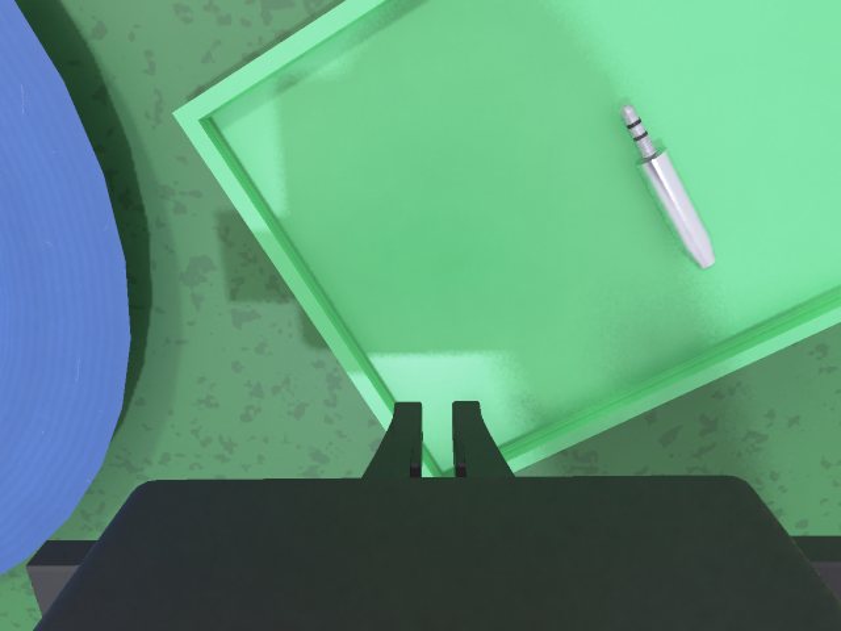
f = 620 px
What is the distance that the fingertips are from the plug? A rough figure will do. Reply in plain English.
The plug lies roughly 8 cm from the fingertips.
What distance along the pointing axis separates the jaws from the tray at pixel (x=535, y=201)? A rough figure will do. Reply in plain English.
Depth-wise, along the approach, the tray lies in front of the fingers by 4 cm.
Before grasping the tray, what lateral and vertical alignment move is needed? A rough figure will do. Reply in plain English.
In the plane normal to the approach direction, the tool must move to align with the tray by 3 cm to the right and 4 cm up.
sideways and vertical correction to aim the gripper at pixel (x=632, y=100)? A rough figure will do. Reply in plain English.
In the wrist camera view, aligning the jaws with pixel (x=632, y=100) takes a move of 5 cm to the right and 7 cm up.
